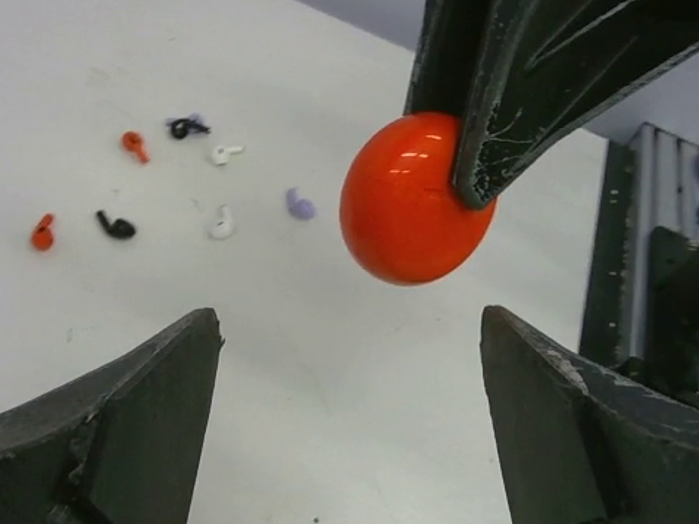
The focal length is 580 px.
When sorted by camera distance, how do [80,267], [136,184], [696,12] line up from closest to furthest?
[696,12], [80,267], [136,184]

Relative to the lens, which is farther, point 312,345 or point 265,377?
point 312,345

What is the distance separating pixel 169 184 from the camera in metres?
0.442

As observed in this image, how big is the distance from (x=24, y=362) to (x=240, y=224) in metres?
0.171

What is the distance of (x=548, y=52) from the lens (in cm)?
13.9

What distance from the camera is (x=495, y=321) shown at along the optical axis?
0.135 meters

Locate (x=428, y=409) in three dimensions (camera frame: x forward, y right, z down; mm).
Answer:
(371, 51, 95)

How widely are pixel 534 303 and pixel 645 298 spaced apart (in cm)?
11.0

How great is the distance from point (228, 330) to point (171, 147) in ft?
0.593

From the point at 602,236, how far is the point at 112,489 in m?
0.537

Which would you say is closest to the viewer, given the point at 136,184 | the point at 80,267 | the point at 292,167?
the point at 80,267

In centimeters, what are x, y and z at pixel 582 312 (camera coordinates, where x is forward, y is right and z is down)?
(46.3, 18.8, 4.1)

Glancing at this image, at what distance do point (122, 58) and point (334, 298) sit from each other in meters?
0.320

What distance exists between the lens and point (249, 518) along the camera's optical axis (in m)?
0.303

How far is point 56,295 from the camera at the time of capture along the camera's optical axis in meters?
0.359

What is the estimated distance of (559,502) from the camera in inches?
3.75

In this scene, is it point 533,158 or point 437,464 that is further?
point 437,464

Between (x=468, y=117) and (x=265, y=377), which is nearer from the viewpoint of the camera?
(x=468, y=117)

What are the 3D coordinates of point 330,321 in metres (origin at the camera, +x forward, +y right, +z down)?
(0.397, -0.013, 0.041)

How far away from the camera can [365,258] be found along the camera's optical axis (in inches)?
5.99

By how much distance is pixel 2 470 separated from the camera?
0.059 meters

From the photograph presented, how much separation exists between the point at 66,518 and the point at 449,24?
136mm

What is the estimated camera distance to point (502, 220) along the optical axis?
513 mm
